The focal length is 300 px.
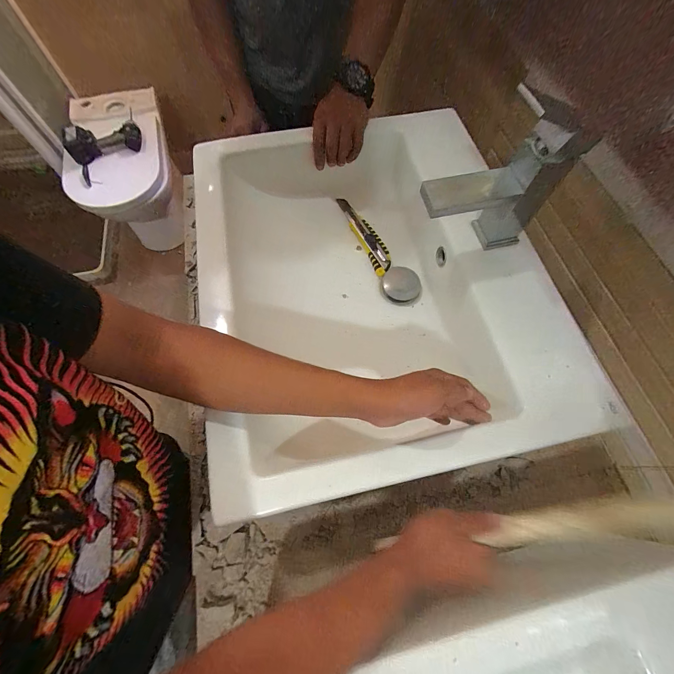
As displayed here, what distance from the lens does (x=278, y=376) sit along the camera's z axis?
295 millimetres

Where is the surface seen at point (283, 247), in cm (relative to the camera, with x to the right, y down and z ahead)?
(-10.3, -17.5, 58.9)

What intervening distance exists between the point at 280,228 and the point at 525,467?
585 millimetres

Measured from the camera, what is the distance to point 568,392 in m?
0.349

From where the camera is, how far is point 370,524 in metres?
0.426

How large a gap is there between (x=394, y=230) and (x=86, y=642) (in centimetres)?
62.6

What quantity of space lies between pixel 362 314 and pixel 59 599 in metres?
0.436

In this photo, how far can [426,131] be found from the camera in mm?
494

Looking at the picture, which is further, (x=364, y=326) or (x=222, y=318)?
(x=364, y=326)

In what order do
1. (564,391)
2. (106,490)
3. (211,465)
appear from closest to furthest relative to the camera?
1. (106,490)
2. (211,465)
3. (564,391)

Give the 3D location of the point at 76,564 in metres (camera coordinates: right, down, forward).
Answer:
(-0.187, 0.162, 0.216)

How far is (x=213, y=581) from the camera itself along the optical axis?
1.318 feet

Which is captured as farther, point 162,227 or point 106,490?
point 162,227

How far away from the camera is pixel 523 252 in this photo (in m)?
0.410

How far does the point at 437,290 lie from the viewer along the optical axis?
1.599 feet

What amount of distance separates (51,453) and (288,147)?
1.723 feet

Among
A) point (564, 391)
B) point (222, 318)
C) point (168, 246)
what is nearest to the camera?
point (564, 391)

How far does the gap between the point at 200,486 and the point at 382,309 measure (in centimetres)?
39.3

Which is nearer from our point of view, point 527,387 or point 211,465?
point 211,465

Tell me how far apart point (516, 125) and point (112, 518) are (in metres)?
0.842

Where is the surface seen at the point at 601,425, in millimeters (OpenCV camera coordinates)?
(295, 98, 337)

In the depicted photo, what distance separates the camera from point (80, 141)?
1309mm

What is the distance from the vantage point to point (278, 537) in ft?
1.385
